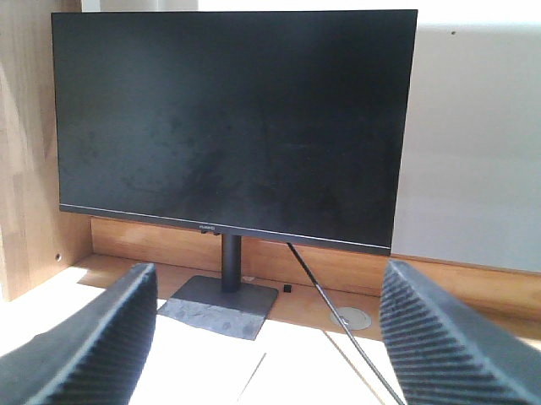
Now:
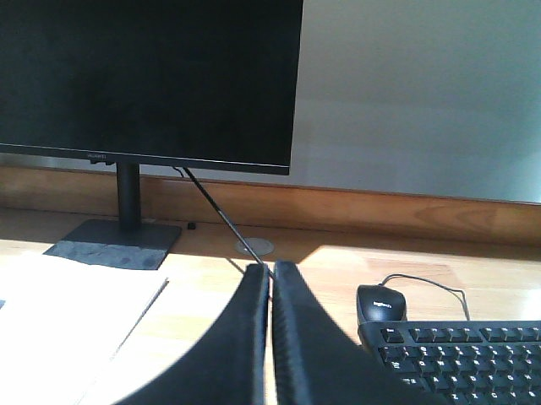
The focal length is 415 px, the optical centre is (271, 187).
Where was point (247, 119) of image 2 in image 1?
[348, 199]
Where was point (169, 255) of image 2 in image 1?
[266, 321]
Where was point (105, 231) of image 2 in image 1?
[208, 290]
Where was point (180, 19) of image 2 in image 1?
[288, 107]
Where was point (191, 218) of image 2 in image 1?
[287, 279]
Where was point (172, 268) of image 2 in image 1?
[269, 337]
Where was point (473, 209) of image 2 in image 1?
out of view
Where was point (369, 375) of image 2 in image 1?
on the gripper
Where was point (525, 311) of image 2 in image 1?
out of view
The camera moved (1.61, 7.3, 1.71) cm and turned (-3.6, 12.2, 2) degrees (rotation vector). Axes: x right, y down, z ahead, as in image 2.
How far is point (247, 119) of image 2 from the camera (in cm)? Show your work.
In image 1: (348, 199)
Lens distortion: small
With the camera's turn undone = (348, 199) rotated by (3.6, -12.2, -2) degrees = (259, 172)
Shift in y = 172 − 119 = 53 px
Pixels from centre = 172 − 187 = -15 px
Depth = (focal length × move down − pixels from centre × move ahead) ÷ shift = (415 × 7.3 − (-15) × 1.71) ÷ 53 = (3029.5 − (-25.65)) ÷ 53 = 3055.15 ÷ 53 = 57.6 cm
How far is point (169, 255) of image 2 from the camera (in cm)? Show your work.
In image 1: (266, 321)
Lens distortion: small
With the camera's turn undone = (266, 321) rotated by (3.6, -12.2, -2) degrees = (181, 297)
Shift in y = 297 − 255 = 42 px
Pixels from centre = 297 − 187 = 110 px
Depth = (focal length × move down − pixels from centre × move ahead) ÷ shift = (415 × 7.3 − 110 × 1.71) ÷ 42 = (3029.5 − 188.1) ÷ 42 = 2841.4 ÷ 42 = 67.7 cm
